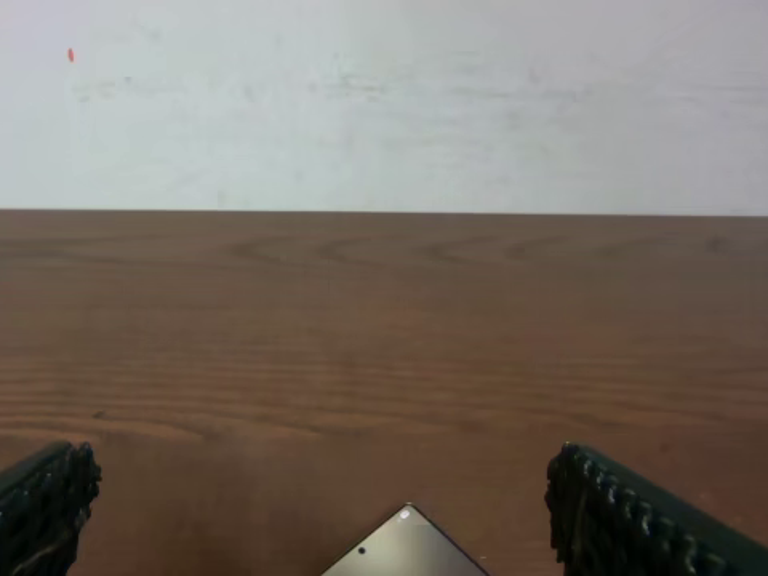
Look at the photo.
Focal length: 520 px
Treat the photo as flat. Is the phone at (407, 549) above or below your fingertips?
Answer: Below
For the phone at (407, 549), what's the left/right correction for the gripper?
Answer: Right by 4.1 centimeters
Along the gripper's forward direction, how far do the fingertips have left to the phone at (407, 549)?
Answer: 9.9 centimeters
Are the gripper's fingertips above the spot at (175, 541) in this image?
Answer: Yes
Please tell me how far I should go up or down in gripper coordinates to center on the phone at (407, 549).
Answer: Down by 15.3 centimeters
